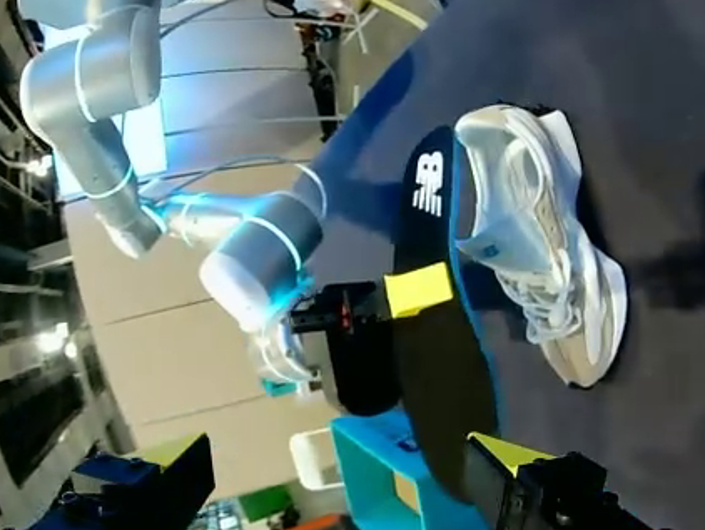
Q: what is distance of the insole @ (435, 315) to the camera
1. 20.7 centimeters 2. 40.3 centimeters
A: 1
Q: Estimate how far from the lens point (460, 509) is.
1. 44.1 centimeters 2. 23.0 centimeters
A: 1
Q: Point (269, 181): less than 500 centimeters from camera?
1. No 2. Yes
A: 2
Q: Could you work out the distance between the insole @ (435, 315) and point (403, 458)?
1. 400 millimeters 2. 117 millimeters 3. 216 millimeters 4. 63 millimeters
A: 1
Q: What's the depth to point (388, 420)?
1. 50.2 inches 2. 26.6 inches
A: 2
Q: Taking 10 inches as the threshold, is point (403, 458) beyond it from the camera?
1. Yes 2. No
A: 1
